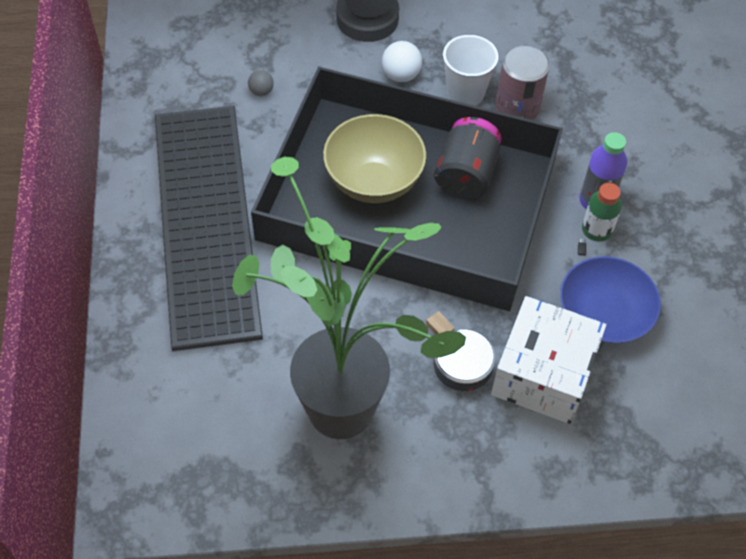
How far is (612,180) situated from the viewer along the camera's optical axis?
1.63 meters

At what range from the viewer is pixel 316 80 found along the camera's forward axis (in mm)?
1748

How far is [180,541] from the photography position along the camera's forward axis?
141.8cm

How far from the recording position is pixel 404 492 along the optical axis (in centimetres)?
145.8

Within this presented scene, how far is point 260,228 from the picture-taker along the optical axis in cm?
163.2

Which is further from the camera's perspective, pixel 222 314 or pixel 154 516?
pixel 222 314

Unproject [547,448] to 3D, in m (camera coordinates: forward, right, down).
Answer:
(1.494, 0.238, 0.230)

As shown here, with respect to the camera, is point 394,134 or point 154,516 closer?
point 154,516

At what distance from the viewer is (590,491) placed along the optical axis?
146.3 cm

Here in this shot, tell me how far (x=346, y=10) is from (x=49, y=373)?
0.79m

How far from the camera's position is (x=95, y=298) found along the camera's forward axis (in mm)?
1607

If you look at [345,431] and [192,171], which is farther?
[192,171]

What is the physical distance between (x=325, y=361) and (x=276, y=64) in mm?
642

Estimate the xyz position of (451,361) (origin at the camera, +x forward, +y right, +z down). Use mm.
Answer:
(1523, 109, 113)

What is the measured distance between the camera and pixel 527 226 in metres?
1.68

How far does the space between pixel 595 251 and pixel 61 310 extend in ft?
2.67

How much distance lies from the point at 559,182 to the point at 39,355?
0.83 m
